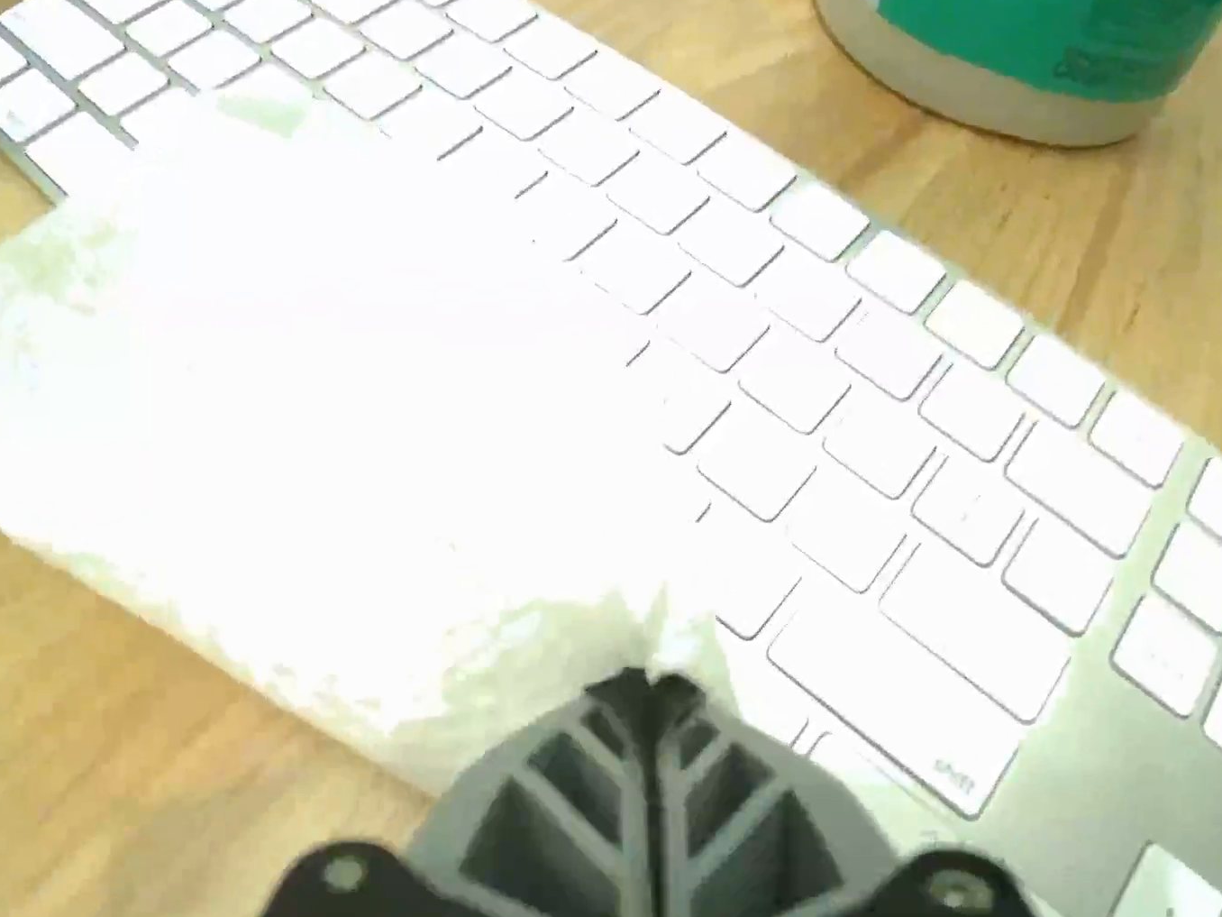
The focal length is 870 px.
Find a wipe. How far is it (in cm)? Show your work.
Position in the image: (303, 383)
Endpoints: (232, 677), (511, 225)
Size in pixels = √((511 − 232)² + (677 − 225)²) = 531 px
True size ≈ 9.0 cm
Depth = focal length × true size / size in pixels = 870 × 9.0 / 531 = 14.7 cm
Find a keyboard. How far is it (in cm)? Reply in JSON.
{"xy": [942, 383], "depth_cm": 16.3}
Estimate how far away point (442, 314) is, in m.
0.146
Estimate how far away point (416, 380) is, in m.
0.139
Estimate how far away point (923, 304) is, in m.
0.173
